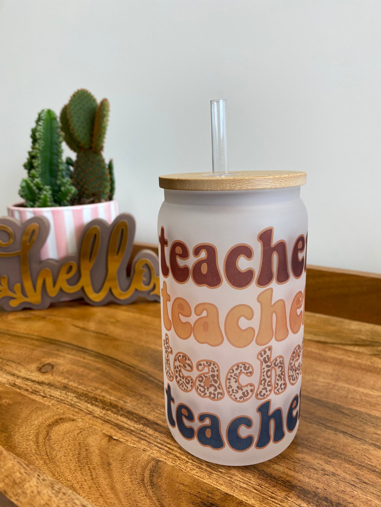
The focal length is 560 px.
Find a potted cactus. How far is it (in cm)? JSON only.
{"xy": [67, 176], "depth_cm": 50.5}
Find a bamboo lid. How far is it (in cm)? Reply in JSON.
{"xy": [233, 180], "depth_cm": 25.4}
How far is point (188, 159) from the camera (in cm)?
49.2
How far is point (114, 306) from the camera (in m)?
0.465
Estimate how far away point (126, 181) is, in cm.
54.6
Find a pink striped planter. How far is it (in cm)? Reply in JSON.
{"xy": [65, 223], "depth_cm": 45.7}
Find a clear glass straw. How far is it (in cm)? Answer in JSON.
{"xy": [219, 136], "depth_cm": 29.6}
